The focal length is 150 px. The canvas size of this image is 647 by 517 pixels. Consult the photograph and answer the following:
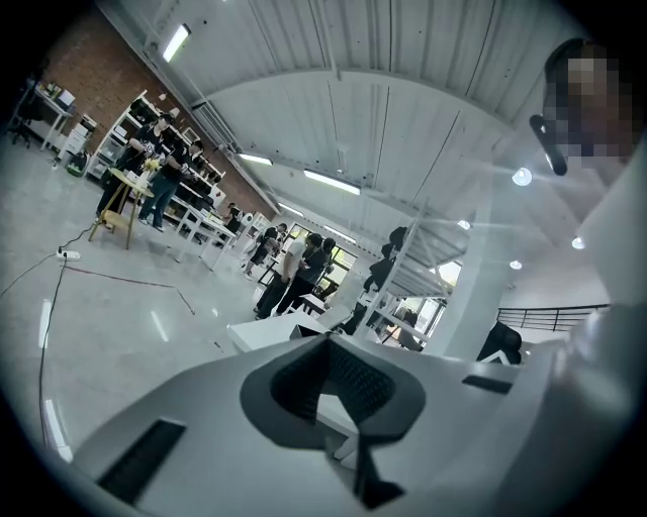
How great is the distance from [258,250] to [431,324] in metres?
5.820

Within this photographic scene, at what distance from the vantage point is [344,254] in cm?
547.5

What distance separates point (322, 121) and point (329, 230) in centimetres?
340.0

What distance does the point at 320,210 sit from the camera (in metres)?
4.677

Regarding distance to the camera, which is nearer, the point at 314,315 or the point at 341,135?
the point at 341,135

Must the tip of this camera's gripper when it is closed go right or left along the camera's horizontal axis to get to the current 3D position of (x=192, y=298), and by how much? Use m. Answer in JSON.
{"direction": "left", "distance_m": 1.507}

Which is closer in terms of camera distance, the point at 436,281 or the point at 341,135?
the point at 436,281

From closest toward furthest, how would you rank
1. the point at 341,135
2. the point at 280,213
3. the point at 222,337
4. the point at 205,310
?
the point at 222,337, the point at 205,310, the point at 341,135, the point at 280,213

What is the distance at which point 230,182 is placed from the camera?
409.2 cm

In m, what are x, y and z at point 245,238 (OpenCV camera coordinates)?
(-2.742, -0.727, 4.949)

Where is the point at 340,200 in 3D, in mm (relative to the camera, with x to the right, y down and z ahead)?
(423, -1540, 3794)

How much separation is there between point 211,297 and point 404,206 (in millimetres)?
3358

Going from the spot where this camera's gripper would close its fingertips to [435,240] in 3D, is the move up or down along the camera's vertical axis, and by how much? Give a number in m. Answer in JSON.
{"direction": "up", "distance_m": 0.236}

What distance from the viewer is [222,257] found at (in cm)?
366.7

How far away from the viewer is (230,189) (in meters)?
4.188

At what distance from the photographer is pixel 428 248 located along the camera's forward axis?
0.980 metres

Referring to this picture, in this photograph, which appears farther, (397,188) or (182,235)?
(182,235)

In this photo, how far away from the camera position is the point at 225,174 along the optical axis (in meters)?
3.842

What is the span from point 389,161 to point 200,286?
3208mm

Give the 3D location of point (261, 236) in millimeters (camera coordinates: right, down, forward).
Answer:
(-1567, -574, 3644)

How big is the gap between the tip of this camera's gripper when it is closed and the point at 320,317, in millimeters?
1312

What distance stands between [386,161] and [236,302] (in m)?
3.075

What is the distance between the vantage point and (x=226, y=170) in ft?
12.514

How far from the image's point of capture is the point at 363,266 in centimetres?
532.7

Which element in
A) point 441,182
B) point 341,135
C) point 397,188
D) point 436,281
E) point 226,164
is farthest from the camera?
point 226,164

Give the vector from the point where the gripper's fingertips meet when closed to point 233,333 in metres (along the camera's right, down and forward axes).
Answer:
(-0.243, 0.139, 0.228)

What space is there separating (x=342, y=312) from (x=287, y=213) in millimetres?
4770
